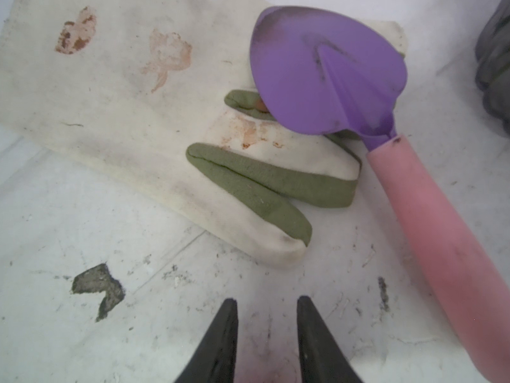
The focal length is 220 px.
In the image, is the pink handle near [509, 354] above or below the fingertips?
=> below
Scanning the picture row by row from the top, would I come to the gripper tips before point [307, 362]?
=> yes
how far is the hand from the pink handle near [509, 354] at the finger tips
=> 9.3 cm
